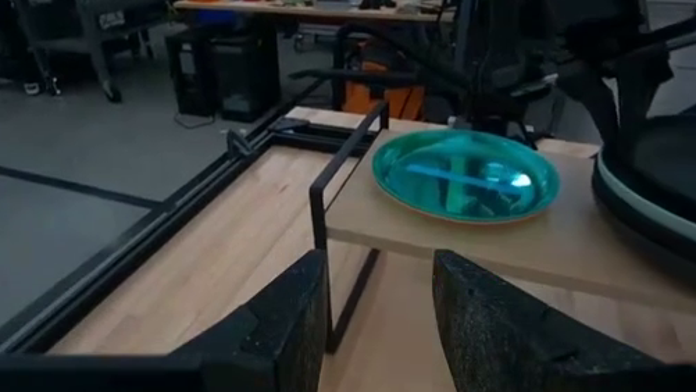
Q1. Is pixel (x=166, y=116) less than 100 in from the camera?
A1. No.

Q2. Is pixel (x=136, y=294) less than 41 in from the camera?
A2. Yes.

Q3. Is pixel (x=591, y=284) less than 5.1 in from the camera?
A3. No.

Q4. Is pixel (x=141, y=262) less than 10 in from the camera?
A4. No.

